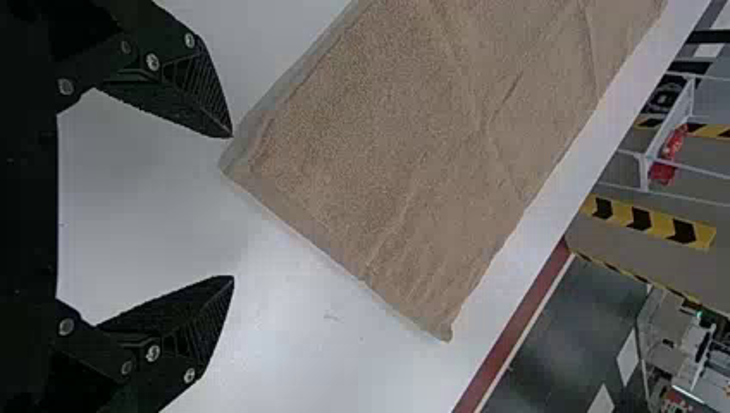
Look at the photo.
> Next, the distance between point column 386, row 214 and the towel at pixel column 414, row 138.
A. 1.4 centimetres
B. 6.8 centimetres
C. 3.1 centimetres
B
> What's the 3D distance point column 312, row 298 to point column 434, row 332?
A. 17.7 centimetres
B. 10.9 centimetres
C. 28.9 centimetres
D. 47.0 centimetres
A
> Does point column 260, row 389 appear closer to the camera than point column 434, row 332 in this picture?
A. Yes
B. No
A
